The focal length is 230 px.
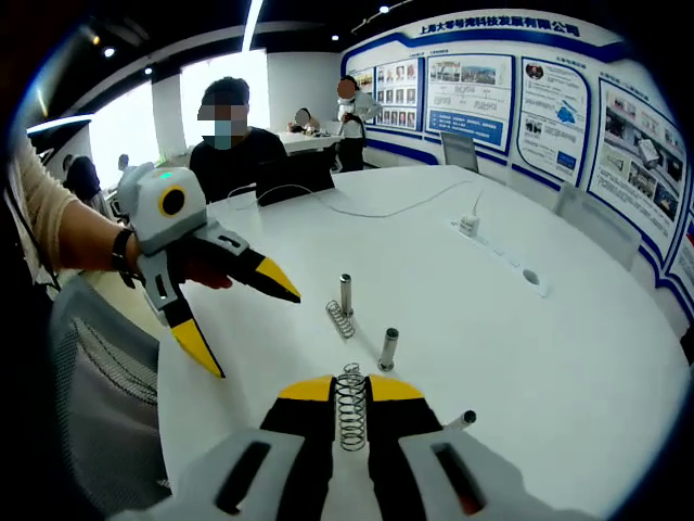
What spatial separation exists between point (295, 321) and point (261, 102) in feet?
15.111

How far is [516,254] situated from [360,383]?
0.440m

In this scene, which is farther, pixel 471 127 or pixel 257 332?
pixel 471 127

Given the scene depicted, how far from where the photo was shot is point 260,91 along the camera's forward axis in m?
3.049

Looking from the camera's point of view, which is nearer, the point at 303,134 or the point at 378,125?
the point at 303,134

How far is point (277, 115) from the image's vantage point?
3.496 m

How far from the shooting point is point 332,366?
0.221 metres

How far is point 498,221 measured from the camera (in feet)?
1.640

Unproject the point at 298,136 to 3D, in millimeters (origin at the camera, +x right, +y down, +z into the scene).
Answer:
(-601, -1498, 2229)

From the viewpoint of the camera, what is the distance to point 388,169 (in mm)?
836

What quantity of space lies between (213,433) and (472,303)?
1.154 ft

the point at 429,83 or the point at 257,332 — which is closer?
the point at 257,332

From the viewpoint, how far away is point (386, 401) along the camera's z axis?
78 mm

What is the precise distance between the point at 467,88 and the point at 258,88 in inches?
140.71

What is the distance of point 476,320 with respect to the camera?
26.1 centimetres

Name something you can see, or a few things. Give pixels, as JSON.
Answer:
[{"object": "spring", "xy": [349, 417]}]

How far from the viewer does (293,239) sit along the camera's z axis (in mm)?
419

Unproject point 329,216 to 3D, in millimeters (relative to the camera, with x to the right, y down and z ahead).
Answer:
(-50, -115, 494)
